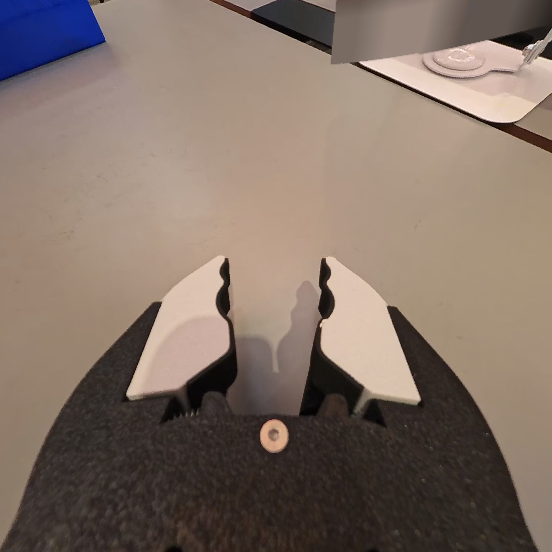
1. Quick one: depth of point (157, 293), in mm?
189 mm from the camera.
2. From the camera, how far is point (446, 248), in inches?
7.6 in or so.
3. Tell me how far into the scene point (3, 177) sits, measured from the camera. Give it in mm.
Roughly 260 mm from the viewpoint.
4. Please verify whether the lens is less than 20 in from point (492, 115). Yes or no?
yes
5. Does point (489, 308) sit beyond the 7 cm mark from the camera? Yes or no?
yes
